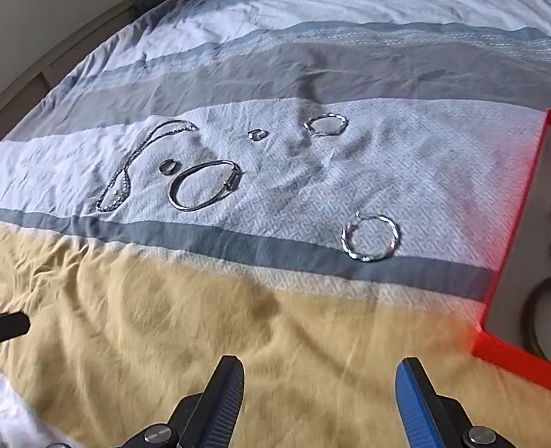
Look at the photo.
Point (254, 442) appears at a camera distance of 6.7in.
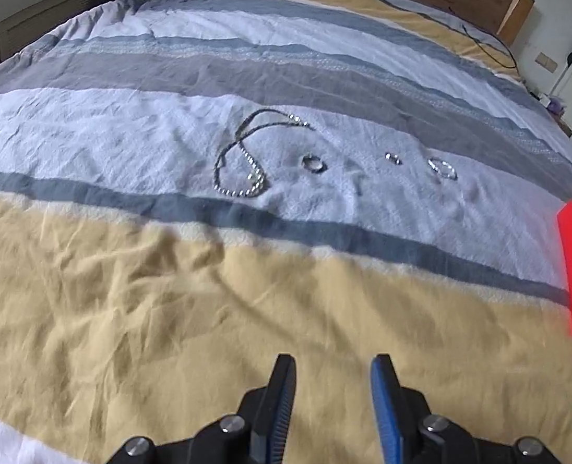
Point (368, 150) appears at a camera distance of 12.8in.
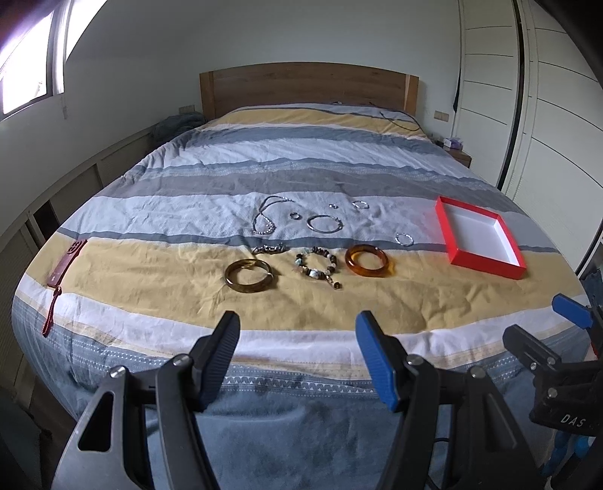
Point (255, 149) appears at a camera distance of 33.7in.
